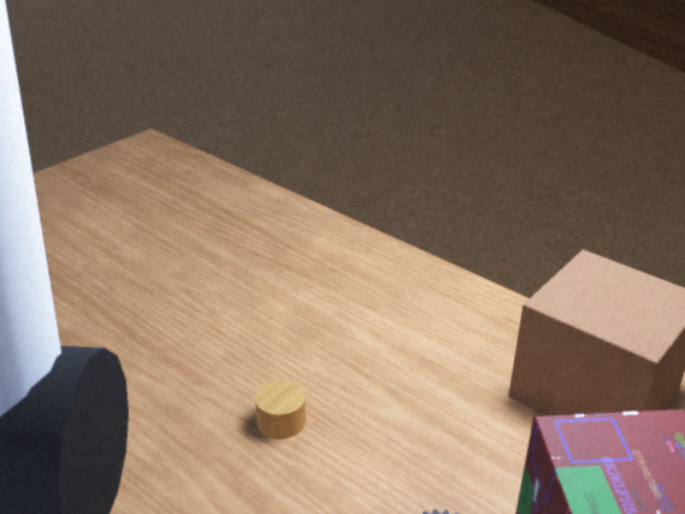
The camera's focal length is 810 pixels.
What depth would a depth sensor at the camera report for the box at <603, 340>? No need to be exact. about 58 cm
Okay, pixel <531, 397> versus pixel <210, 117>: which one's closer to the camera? pixel <531, 397>
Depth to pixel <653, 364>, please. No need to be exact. about 56 cm
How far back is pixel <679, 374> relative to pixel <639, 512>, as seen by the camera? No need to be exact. about 33 cm
